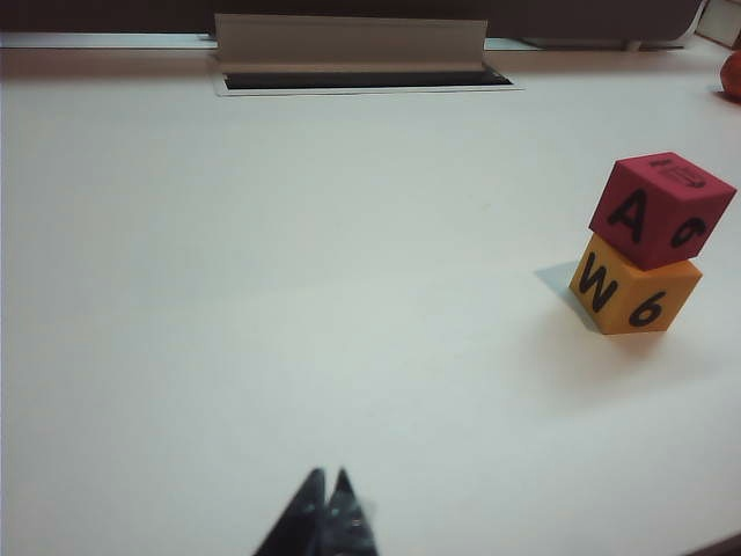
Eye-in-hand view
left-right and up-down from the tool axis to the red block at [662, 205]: right: 16.8 cm and down: 3.0 cm
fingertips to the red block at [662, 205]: 28.0 cm
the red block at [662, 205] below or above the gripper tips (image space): above
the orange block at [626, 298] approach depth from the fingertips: 21.8 cm
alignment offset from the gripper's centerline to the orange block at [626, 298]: right: 16.0 cm and down: 9.0 cm
